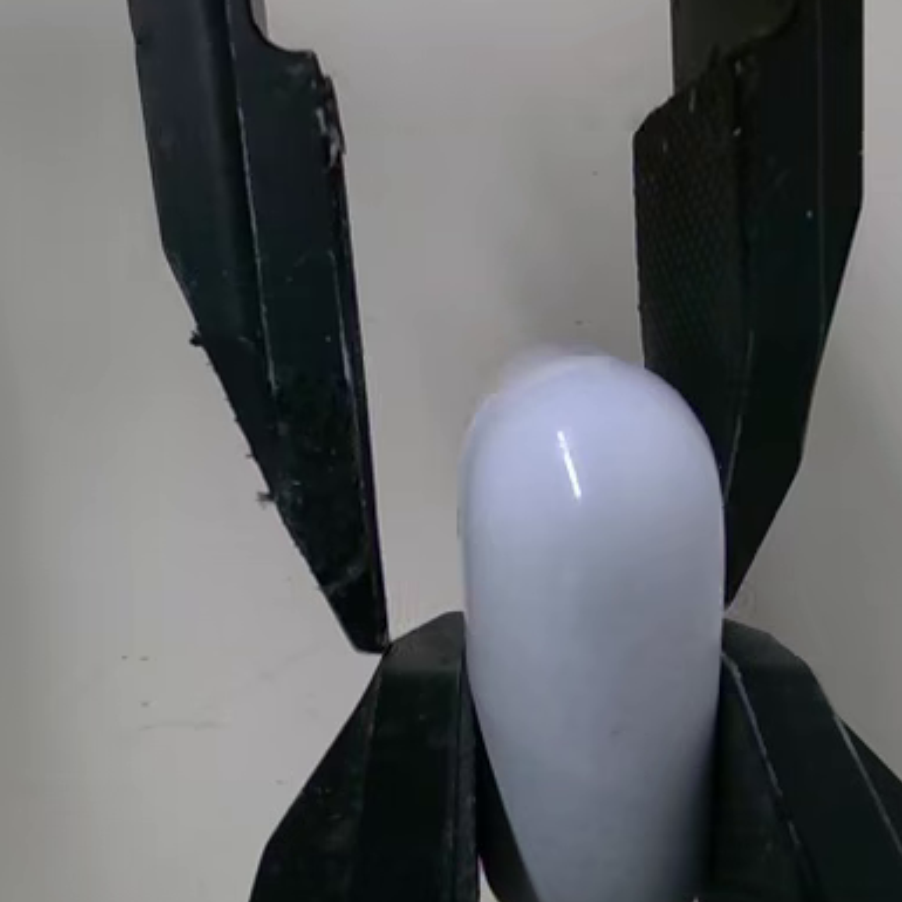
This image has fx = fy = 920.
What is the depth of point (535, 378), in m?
0.07
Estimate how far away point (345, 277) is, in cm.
7.8
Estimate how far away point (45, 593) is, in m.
0.20
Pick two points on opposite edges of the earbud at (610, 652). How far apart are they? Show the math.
Real size ≈ 2.0 cm
Edge pixels: (467, 652), (718, 652)
Size in pixels = 718 - 467 = 251 px
